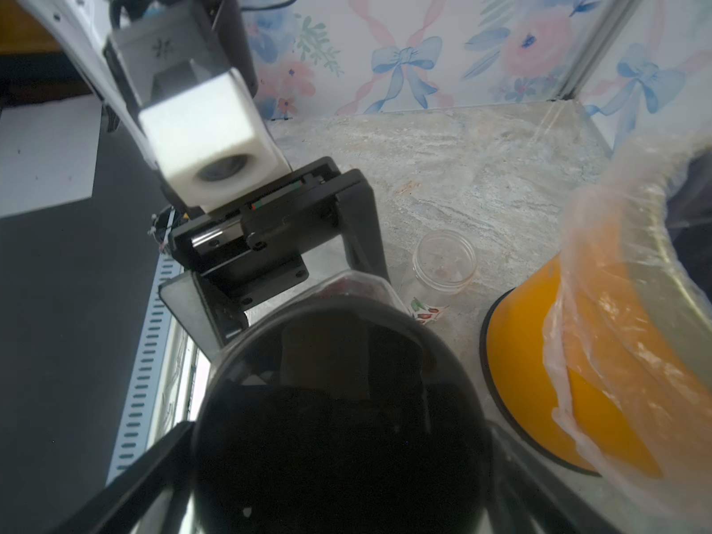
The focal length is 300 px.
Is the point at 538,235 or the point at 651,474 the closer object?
the point at 651,474

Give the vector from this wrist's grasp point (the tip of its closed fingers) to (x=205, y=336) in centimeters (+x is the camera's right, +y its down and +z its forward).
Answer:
(-7.4, -1.7, 5.6)

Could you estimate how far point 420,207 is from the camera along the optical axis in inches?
21.49

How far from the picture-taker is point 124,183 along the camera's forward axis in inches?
21.41

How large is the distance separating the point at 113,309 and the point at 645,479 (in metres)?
0.63

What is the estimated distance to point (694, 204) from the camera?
257 mm

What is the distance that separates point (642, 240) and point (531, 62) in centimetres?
62.5

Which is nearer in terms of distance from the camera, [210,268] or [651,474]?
[210,268]

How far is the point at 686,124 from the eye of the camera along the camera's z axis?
1.632 ft

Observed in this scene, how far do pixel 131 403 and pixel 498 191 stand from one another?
0.67m

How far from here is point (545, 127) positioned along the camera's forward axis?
65.4 centimetres

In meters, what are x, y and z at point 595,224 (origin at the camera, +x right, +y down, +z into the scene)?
(0.174, -0.029, 0.229)

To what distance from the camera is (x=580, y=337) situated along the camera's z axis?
243mm

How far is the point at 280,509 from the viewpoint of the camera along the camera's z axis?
0.08 metres

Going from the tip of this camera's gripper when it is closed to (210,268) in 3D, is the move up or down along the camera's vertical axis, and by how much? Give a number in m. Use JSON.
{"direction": "up", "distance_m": 0.050}

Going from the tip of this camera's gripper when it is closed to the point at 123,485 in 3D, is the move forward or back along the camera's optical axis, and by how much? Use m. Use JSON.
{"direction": "back", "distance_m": 0.030}

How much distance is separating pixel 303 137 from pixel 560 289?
1.724 ft

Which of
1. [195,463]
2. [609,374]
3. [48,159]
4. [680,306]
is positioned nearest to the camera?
[195,463]

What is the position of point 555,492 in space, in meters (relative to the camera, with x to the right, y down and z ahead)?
(0.043, 0.045, 0.067)

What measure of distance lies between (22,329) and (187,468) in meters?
0.55

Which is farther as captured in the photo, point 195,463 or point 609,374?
point 609,374

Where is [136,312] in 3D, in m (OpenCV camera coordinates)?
(-0.334, 0.065, 0.437)

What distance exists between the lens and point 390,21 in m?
0.56

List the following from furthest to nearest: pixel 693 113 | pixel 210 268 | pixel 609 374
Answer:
pixel 693 113 → pixel 609 374 → pixel 210 268

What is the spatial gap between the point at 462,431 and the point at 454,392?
1.1cm

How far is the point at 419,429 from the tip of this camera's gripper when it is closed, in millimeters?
25

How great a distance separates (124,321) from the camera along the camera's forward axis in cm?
43.1
